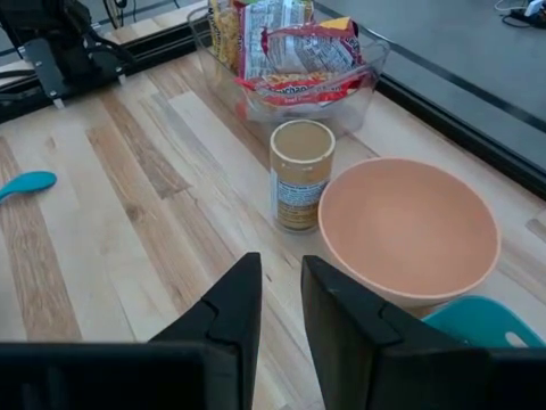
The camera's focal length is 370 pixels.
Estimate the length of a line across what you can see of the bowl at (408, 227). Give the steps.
Physical span: about 14.7 cm
Edge pixels: (332, 182), (484, 278)
Apparent span = sqrt((484 - 332)^2 + (278 - 182)^2) = 180 px
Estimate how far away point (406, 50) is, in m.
2.292
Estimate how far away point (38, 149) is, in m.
0.523
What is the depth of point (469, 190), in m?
0.333
